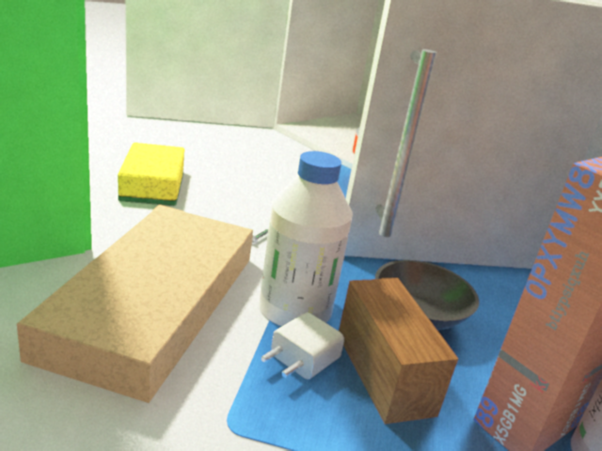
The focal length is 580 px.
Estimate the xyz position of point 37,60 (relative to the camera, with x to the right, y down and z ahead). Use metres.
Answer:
(-0.184, -0.115, 0.404)

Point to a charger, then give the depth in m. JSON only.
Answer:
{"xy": [306, 346], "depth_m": 0.391}

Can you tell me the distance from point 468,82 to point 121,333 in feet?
1.09

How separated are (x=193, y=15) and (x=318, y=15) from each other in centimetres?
17.2

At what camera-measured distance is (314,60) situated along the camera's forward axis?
2.738 ft

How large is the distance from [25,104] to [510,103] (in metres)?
0.38

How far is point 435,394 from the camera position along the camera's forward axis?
37.0cm

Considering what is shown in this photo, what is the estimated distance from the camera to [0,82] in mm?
398

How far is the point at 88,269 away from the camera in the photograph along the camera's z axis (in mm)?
419

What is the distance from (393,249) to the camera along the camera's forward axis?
0.55 metres

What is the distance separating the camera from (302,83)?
83.8cm

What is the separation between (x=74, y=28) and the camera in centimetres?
40.8

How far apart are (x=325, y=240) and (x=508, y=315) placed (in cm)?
19.9

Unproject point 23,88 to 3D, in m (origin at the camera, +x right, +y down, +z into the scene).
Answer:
(-0.195, -0.096, 0.408)

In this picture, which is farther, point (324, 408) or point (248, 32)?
point (248, 32)

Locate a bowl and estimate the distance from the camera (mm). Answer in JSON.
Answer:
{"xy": [435, 290], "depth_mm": 502}

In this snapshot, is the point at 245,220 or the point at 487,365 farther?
the point at 245,220

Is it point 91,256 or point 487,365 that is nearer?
point 487,365

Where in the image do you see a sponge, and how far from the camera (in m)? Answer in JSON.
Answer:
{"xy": [151, 174], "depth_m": 0.579}

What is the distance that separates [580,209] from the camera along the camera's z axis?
30.0 centimetres

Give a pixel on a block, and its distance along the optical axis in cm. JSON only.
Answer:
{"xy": [395, 350], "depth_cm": 35.8}
